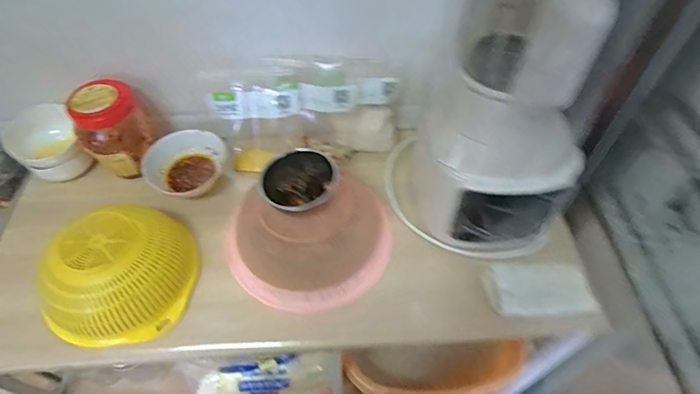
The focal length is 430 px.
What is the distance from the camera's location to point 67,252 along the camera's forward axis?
0.570 m

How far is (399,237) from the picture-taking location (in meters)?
0.688

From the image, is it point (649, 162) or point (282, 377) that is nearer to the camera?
point (649, 162)

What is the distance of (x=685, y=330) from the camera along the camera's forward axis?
21.92 inches

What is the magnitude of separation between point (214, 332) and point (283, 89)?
37.3 centimetres

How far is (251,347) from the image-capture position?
0.588 metres

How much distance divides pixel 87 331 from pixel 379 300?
0.384m

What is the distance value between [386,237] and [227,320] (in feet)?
0.838

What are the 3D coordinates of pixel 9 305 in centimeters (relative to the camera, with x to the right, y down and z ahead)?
(-48.3, 15.4, 61.3)

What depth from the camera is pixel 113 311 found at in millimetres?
547

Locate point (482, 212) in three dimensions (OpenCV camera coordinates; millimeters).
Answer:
(178, 21, 580)

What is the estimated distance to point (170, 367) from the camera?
81.8 centimetres

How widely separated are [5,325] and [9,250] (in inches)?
5.06

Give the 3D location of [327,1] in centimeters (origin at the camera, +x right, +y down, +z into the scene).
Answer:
(-3.5, -30.5, 67.7)

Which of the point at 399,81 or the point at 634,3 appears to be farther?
the point at 399,81

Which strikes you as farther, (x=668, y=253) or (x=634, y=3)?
(x=668, y=253)

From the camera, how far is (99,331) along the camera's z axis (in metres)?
0.555

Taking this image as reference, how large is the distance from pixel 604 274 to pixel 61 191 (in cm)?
89.7

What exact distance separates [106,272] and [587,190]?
699 mm

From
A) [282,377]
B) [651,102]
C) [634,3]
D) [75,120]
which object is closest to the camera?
[634,3]

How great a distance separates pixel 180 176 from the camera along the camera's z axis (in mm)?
734

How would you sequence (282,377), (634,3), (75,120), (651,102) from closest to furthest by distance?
(634,3) < (651,102) < (75,120) < (282,377)

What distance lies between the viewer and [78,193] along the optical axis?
0.746 metres
